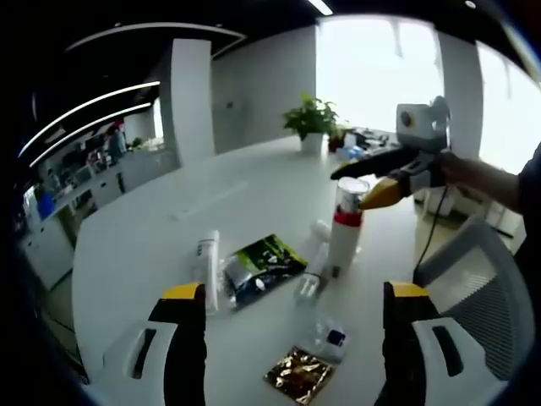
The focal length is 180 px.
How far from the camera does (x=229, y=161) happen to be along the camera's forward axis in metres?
0.964

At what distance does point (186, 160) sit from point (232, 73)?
1.690 metres

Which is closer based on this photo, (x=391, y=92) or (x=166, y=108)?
(x=391, y=92)

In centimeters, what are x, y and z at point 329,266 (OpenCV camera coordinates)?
(6.3, 8.9, 25.8)

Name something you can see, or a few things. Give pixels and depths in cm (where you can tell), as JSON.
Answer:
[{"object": "dark green sachet", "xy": [254, 266], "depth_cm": 30.4}, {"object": "bottle", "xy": [344, 227], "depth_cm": 21.5}, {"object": "white tube", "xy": [206, 270], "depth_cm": 26.8}, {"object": "gold foil packet", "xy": [297, 374]}]

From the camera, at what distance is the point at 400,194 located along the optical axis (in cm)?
18.1

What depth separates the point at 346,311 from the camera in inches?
8.74

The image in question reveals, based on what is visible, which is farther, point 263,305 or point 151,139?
point 151,139

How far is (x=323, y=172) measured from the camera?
2.398ft

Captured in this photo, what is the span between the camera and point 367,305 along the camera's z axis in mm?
225

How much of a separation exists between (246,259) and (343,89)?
2.397 metres

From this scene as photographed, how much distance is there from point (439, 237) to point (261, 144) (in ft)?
5.781

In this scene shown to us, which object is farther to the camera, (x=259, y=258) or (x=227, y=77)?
(x=227, y=77)

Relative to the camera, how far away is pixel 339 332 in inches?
7.50

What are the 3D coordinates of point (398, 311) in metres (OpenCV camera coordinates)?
(0.057, 0.053, 0.068)

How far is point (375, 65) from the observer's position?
4.965 feet

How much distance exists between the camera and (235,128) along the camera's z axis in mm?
2819

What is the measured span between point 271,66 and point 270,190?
2.556 m
